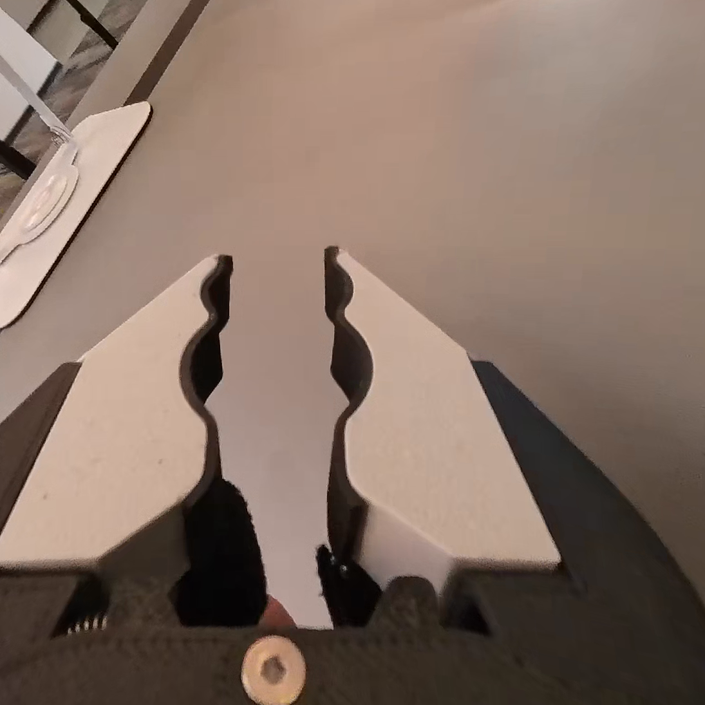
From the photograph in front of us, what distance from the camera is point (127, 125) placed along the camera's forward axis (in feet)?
1.346

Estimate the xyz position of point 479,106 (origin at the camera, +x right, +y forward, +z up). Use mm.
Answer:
(50, 214, 102)

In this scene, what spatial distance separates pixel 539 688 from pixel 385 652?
0.014 m

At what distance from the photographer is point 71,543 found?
0.062m

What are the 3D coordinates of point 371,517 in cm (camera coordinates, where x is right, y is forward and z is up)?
(0.2, 7.1, -2.1)

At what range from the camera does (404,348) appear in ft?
0.327

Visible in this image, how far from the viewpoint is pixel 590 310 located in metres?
0.158

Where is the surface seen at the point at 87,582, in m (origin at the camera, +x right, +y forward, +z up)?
(-0.032, 0.060, -0.027)

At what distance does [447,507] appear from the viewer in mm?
73

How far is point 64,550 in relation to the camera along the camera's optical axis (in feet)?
0.200

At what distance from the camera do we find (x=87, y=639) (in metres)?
0.051

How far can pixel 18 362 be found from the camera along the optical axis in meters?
0.326

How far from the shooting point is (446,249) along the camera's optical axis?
0.192 meters
